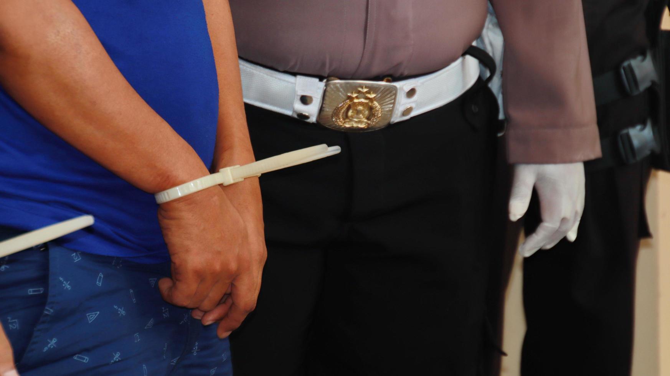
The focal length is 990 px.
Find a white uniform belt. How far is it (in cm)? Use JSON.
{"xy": [355, 96], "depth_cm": 125.8}
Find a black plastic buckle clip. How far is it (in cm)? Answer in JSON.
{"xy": [637, 142], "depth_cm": 155.3}
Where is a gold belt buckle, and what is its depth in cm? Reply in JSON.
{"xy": [357, 105], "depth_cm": 126.1}
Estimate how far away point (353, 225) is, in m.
1.323
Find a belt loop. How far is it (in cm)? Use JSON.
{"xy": [307, 98], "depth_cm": 125.2}
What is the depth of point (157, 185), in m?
0.976
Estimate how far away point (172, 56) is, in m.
0.995
